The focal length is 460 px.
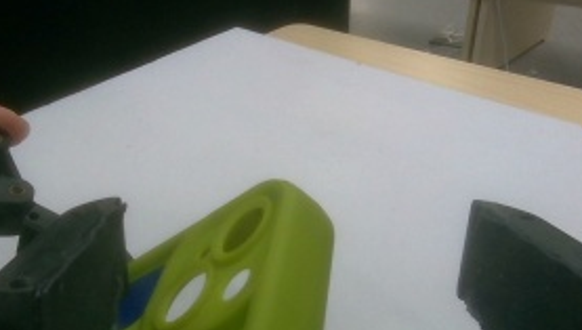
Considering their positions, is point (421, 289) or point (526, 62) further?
point (526, 62)

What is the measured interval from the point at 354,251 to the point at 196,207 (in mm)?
107

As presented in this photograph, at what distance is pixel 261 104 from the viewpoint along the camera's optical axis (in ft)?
1.33

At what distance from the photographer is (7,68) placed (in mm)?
735

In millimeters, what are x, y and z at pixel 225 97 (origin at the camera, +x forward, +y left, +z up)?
(423, 61, 62)

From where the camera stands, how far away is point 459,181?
29.8 cm

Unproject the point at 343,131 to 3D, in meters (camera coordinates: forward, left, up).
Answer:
(0.360, -0.040, 0.025)

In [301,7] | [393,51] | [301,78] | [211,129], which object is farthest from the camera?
[301,7]

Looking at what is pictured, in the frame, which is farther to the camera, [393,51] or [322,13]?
[322,13]

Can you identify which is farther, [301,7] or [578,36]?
[578,36]

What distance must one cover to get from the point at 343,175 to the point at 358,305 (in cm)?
10.9

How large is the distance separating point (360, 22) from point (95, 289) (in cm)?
247.4

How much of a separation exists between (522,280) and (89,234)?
0.255 feet

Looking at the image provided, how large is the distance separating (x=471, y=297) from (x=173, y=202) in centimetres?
23.5

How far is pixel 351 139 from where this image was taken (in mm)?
348

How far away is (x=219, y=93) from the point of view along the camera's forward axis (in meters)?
0.43

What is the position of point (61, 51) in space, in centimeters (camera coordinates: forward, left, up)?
(80.6, 41.5, 20.6)

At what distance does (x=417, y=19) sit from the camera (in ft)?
7.69

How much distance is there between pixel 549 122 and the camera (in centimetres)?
34.5

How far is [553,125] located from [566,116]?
0.05 meters

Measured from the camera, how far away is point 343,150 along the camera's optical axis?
0.34 metres

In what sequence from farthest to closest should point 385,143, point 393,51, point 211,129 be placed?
point 393,51
point 211,129
point 385,143

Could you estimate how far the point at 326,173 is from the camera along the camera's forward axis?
0.32 metres
